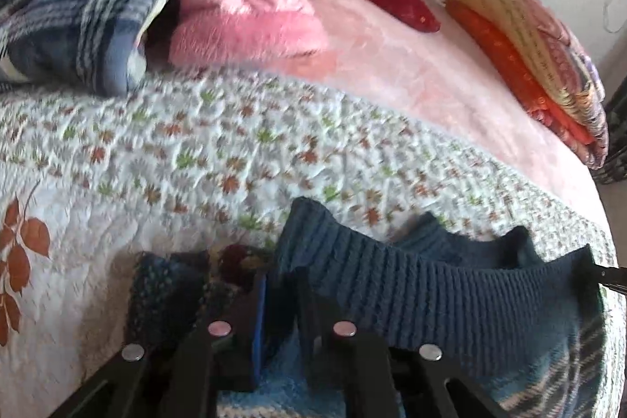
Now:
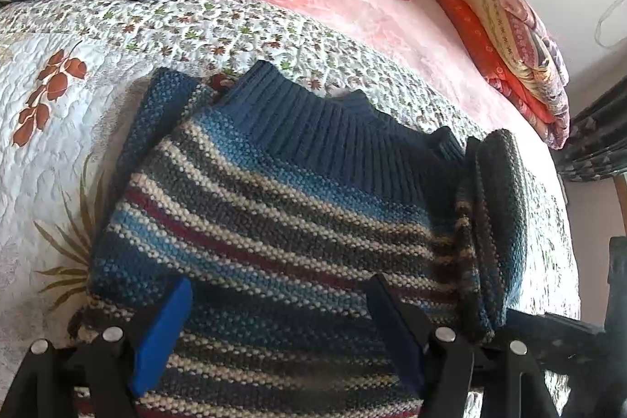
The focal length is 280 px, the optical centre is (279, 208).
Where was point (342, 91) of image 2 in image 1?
[408, 217]
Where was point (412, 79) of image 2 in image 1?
[474, 156]
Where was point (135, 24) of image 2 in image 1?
[105, 147]
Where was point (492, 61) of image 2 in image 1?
[532, 91]
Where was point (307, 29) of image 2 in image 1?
[347, 113]
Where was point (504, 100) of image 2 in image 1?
[548, 133]
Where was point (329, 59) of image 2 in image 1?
[383, 162]
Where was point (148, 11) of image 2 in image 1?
[122, 117]
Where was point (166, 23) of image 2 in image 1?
[147, 140]
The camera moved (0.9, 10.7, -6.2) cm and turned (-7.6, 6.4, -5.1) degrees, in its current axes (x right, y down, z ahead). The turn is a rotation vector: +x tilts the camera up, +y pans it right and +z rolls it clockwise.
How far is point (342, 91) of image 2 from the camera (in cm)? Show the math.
Match in image 1: (408, 217)
Lens distortion: too large to triangulate
Depth by eye ~ 26.3 cm
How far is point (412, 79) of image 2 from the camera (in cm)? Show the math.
Match in image 1: (474, 156)
Lens distortion: too large to triangulate
Depth by eye ~ 33.3 cm
